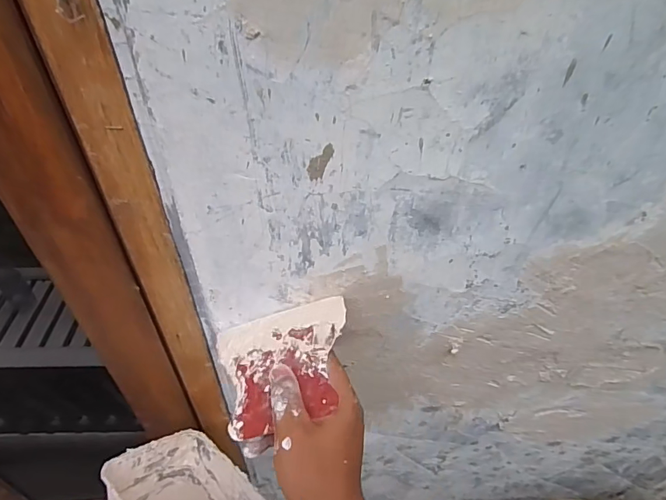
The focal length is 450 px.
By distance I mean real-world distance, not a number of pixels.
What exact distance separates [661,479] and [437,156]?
0.957 metres

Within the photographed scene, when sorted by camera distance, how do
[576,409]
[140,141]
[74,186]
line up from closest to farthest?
[140,141] → [74,186] → [576,409]

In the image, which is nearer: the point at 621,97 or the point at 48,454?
the point at 621,97

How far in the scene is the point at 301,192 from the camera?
1.047 feet

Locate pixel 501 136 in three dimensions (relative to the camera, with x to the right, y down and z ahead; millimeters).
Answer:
(114, -76, 300)

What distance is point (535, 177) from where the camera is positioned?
32.6cm

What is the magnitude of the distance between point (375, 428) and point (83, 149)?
0.496 m

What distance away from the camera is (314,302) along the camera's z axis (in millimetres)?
404

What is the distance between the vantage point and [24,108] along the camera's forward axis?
0.269 metres

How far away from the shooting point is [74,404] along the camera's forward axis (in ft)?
3.340

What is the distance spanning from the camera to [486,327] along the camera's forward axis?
0.460 meters

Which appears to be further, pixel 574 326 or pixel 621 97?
pixel 574 326

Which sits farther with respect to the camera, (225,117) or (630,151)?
(630,151)

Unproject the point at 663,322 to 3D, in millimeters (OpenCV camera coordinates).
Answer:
(356, 78, 479)

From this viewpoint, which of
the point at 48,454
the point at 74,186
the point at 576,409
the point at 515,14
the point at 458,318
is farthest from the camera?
the point at 48,454

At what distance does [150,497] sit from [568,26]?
1.767 feet

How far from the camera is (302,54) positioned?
25.1 centimetres

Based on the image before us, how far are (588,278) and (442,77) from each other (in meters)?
0.257

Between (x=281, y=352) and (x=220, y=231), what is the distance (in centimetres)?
11.7

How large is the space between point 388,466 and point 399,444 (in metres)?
0.087

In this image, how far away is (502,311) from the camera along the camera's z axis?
0.441 metres

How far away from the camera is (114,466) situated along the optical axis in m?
0.449

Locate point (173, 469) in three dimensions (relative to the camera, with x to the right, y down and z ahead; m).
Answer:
(-0.179, 0.246, 0.499)
